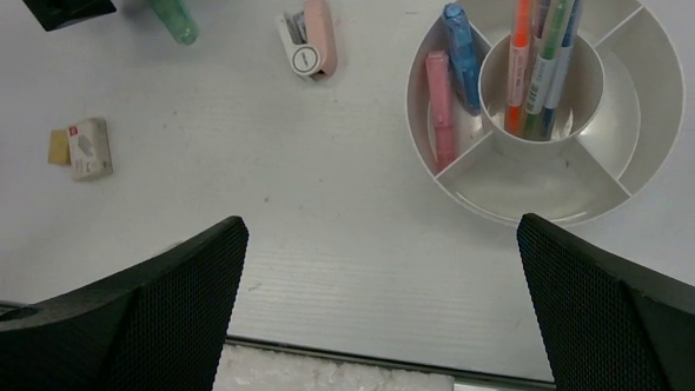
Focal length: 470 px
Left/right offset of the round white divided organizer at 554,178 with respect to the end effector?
Approximately 113 millimeters right.

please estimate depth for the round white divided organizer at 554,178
Depth: 308 millimeters.

